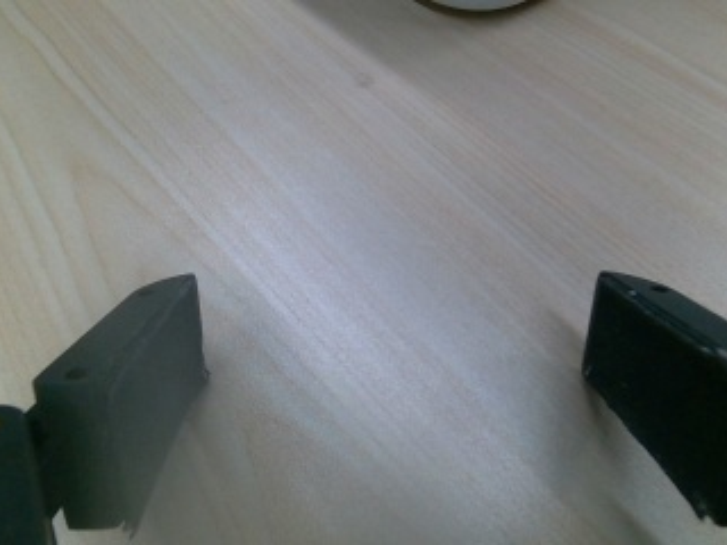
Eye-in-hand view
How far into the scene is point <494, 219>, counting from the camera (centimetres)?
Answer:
The camera is 11.9cm from point <494, 219>.
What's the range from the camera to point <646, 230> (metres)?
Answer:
That's 0.118m.
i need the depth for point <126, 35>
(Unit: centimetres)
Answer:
15.2cm from the camera.
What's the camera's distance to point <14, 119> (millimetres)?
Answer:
I'd estimate 135mm.
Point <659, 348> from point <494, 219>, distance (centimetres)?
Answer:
Somewhere around 5.6cm.
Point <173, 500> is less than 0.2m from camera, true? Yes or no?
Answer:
yes
